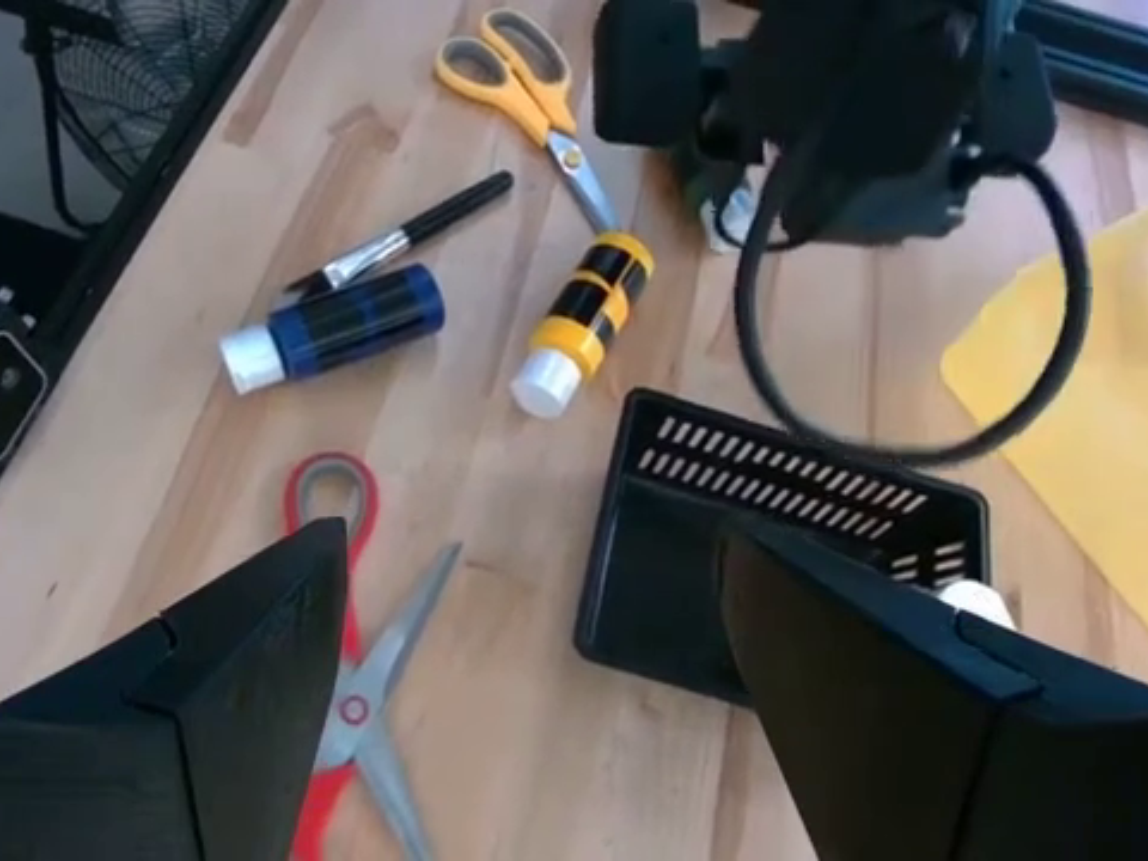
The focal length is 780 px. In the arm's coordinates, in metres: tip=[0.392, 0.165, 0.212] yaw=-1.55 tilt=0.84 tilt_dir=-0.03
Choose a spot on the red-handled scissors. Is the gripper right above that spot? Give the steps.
Red-handled scissors: at (355, 737)
Going straight down, the gripper lands at: (467, 736)
Offset right in the picture ≈ -0.043 m
Offset up in the picture ≈ -0.001 m
Picture right, in the arm's axes = (cos(yaw), sin(yaw)) = (cos(-1.55), sin(-1.55)) = (0.021, -1.000)
Picture up, in the arm's axes = (-sin(yaw), cos(yaw)) = (1.000, 0.021)
Move = offset right · picture right + offset up · picture up = -0.043 · (0.021, -1.000) + (-0.001) · (1.000, 0.021) = (-0.002, 0.043) m
Goal = tip + move = (0.392, 0.165) + (-0.002, 0.043) = (0.390, 0.208) m
Distance to move = √((-0.002)² + 0.043²) = 0.043 m
Lined up (within 0.02 m)? 0.043 ≥ 0.02, so no
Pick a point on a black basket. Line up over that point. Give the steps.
Black basket: at (701, 465)
Going straight down, the gripper lands at: (467, 736)
Offset right in the picture ≈ 0.100 m
Offset up in the picture ≈ 0.110 m
Picture right, in the arm's axes = (cos(yaw), sin(yaw)) = (cos(-1.55), sin(-1.55)) = (0.021, -1.000)
Picture up, in the arm's axes = (-sin(yaw), cos(yaw)) = (1.000, 0.021)
Move = offset right · picture right + offset up · picture up = 0.100 · (0.021, -1.000) + 0.110 · (1.000, 0.021) = (0.112, -0.098) m
Goal = tip + move = (0.392, 0.165) + (0.112, -0.098) = (0.504, 0.067) m
Distance to move = √(0.112² + (-0.098)²) = 0.149 m
Already lined up (within 0.02 m)? 0.149 ≥ 0.02, so no
